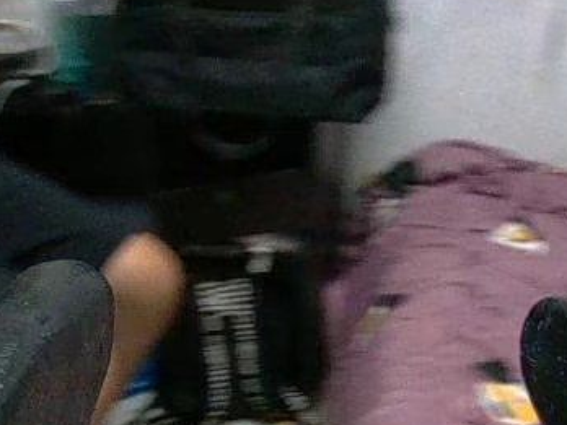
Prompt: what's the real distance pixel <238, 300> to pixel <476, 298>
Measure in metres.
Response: 0.444 m.

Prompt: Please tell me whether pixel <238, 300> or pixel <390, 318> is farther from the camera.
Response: Pixel <238, 300>.

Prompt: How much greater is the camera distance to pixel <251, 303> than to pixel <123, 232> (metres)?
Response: 0.354 m.

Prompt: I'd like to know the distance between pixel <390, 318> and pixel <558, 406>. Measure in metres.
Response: 0.833 m.

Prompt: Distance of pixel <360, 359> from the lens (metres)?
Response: 0.874 m.

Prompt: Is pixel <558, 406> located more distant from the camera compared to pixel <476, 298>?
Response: No.

